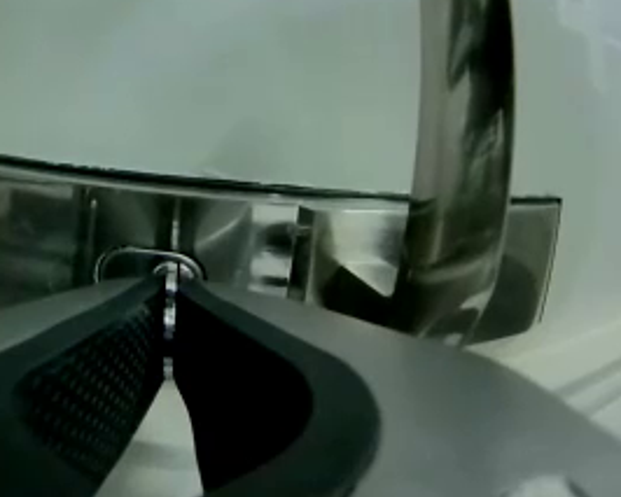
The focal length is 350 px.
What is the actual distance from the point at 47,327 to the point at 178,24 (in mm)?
117

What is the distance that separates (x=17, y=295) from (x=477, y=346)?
0.217 meters

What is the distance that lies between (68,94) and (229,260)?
0.308ft

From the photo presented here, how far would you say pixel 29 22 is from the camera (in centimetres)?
8.9

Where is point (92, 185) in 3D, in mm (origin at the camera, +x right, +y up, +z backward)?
(-80, 19, -114)

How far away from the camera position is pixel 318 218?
0.146 m

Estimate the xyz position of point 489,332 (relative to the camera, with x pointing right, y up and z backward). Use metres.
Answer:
(0.094, -0.047, -0.200)

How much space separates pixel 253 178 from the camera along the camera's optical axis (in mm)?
140

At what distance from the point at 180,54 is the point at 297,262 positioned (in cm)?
9.7

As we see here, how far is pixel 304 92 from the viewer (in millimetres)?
138

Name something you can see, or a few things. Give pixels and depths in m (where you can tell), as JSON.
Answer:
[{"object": "keyhole", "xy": [143, 267]}, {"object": "chrome lock plate", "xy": [5, 232], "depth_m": 0.107}]

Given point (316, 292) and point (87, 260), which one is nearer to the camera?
point (87, 260)

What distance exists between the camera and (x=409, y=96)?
6.12 inches

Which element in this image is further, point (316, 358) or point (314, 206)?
point (314, 206)

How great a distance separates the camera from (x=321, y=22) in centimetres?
13.2

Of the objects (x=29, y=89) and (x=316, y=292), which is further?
(x=316, y=292)

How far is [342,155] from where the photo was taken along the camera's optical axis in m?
0.150

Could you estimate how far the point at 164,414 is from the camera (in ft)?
0.471
